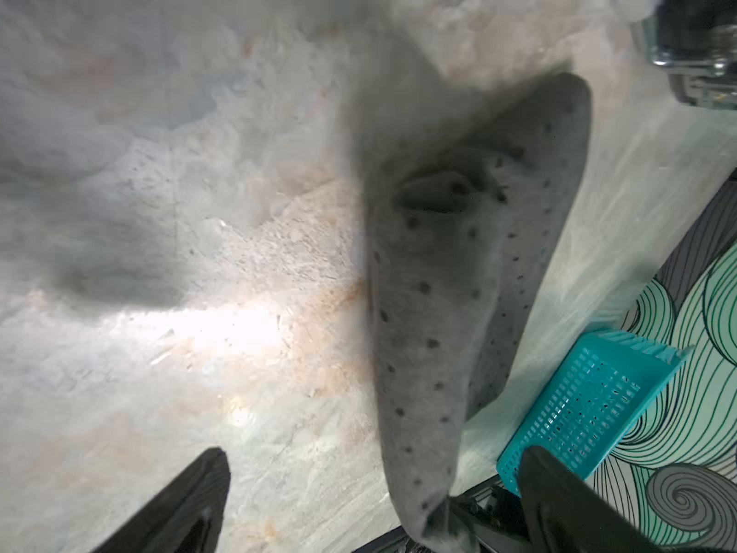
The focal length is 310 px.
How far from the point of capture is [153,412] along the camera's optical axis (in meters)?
0.133

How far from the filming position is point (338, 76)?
113 millimetres

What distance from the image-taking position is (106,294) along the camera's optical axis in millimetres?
104

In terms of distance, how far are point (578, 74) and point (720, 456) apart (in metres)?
0.729

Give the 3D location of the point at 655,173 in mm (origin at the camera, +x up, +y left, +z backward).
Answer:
(106, -316, -333)

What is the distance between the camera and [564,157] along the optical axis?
162 mm

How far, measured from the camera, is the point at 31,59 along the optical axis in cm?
7.5

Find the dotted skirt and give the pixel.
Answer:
[440,286]

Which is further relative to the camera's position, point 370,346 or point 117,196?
point 370,346

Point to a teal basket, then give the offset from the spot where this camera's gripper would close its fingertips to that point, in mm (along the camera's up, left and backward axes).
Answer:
(582, 406), offset (-128, -312, -350)

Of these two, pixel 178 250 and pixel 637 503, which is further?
pixel 637 503

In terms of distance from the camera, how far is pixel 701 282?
22.50 inches

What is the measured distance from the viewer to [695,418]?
21.88 inches

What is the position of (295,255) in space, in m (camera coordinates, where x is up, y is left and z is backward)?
(0.008, 0.032, -0.136)

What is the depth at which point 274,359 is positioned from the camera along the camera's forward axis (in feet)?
0.511

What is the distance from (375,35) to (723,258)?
2.588 ft

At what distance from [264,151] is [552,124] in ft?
0.453
